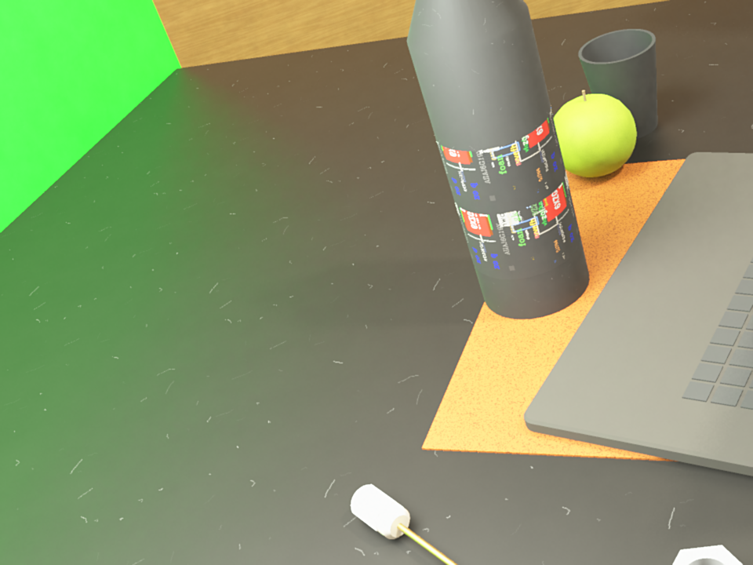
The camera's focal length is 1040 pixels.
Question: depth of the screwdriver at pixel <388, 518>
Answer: 0.67 m

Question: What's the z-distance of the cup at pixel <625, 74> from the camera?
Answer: 0.96 m

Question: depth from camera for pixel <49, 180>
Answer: 1.36 m

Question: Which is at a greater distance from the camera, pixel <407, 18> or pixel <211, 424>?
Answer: Pixel <407, 18>

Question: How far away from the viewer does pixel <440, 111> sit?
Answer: 0.74 m

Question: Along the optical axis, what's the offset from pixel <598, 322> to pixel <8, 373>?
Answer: 0.22 m

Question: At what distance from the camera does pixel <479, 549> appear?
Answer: 0.65 m

